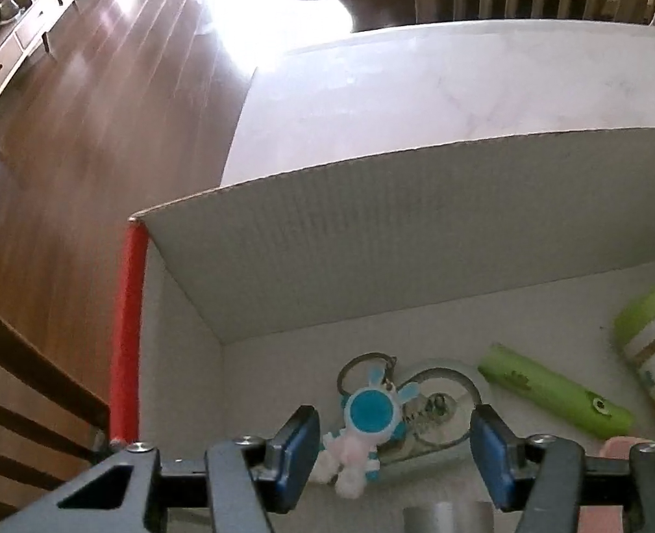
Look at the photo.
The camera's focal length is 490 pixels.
**Question:** Guess how far pixel (81, 62) is from the lens. Roughly is fine. Reply in plain English.
**Answer:** Pixel (81, 62) sits 2.1 m from the camera.

**Question:** Distance of pixel (310, 12) from the lens? Roughly is fine. Reply in plain English.
**Answer:** In this image, the depth of pixel (310, 12) is roughly 2.0 m.

**Question:** Quick one: how much further out is pixel (21, 346) than pixel (298, 355)? Roughly is fine. Reply in plain English.
**Answer:** Relative to the camera, pixel (21, 346) is deeper than pixel (298, 355) by 0.2 m.

**Question:** Assess if pixel (97, 154) is at a larger distance from the camera than pixel (60, 258). (yes/no)
**Answer:** Yes

**Question:** How far does the camera sit from pixel (178, 372)? Roughly is fine. Reply in plain English.
**Answer:** The photo places pixel (178, 372) at a depth of 0.2 m.

